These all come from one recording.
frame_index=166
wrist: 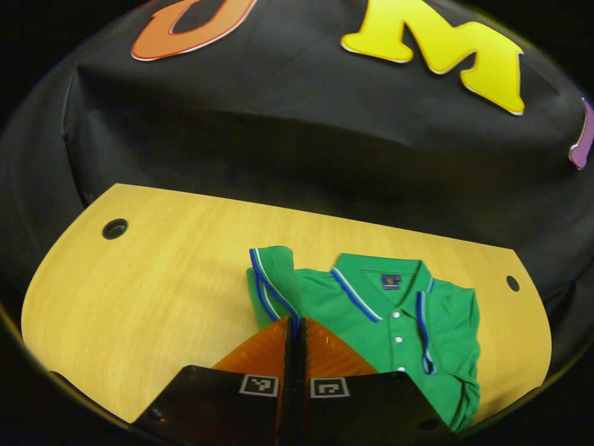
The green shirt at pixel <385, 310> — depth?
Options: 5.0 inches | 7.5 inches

7.5 inches

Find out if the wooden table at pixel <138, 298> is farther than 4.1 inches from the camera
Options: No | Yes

Yes

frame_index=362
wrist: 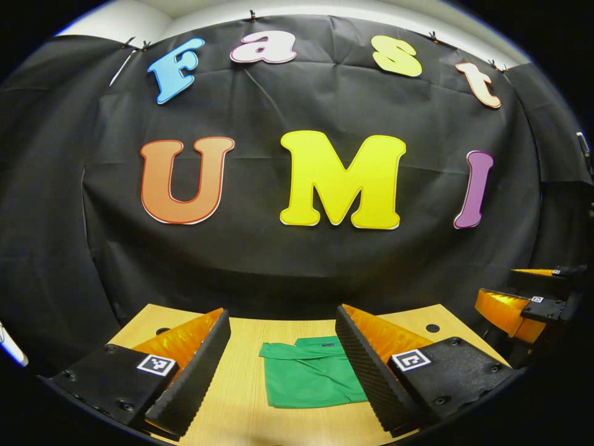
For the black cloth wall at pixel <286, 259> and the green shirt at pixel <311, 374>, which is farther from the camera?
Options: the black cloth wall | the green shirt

the black cloth wall

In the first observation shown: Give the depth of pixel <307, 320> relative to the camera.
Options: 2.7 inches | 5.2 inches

5.2 inches

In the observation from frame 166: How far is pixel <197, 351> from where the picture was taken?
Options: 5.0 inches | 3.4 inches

5.0 inches

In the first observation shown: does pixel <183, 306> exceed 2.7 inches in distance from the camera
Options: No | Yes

Yes

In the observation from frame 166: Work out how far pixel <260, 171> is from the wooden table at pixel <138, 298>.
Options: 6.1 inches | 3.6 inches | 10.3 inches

10.3 inches

